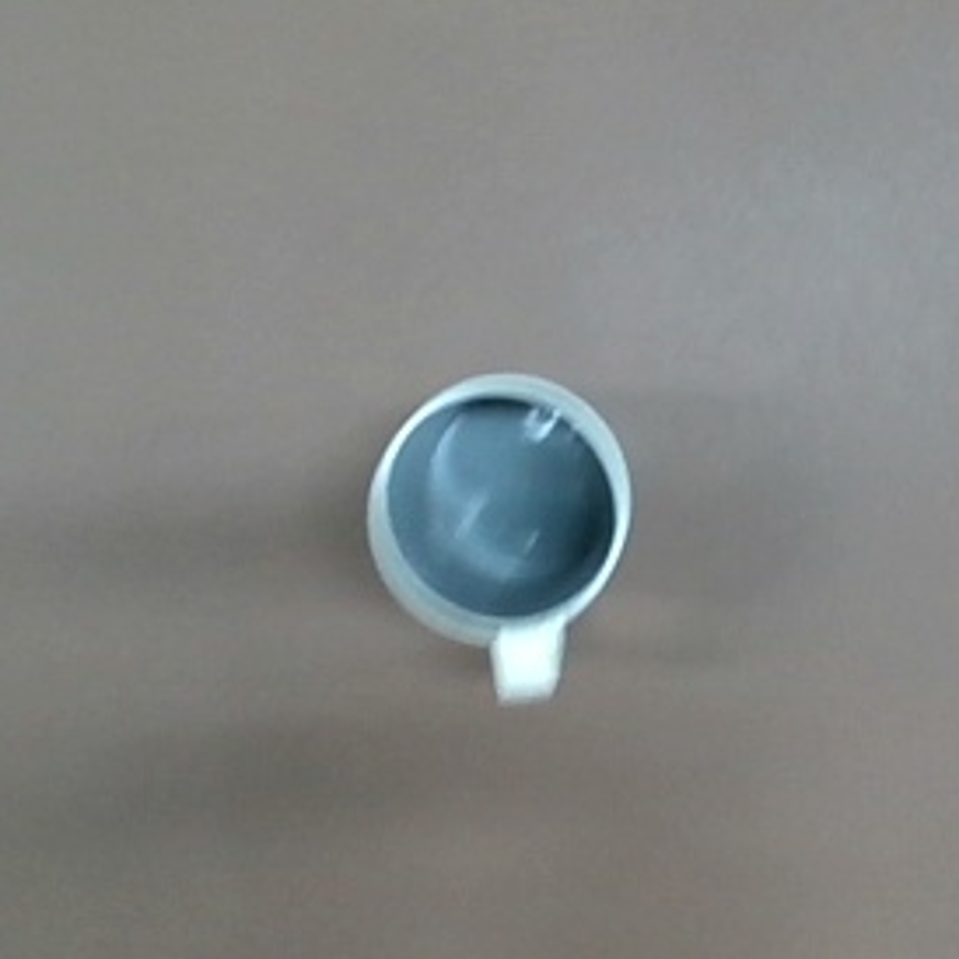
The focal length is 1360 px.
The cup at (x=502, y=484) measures 8.9 cm across.
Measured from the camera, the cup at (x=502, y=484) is 50.4 cm away.
